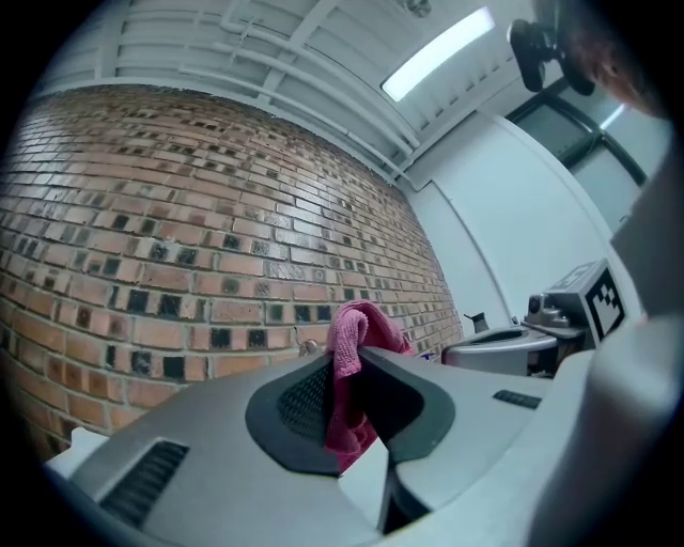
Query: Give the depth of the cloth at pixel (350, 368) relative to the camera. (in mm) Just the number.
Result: 85
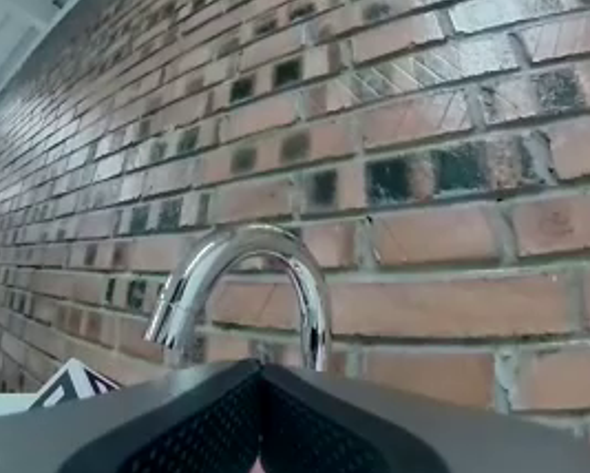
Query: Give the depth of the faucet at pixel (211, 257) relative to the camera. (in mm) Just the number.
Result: 170
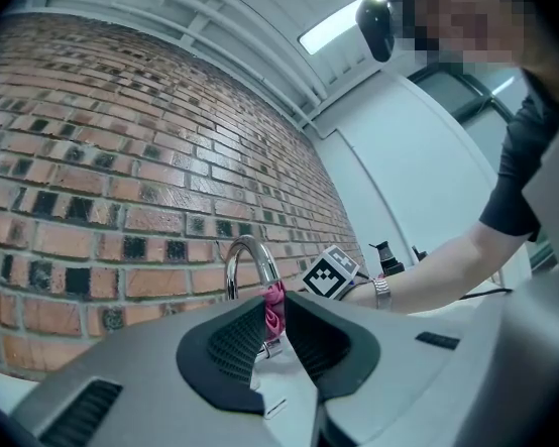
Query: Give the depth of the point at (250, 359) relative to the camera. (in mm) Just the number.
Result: 84
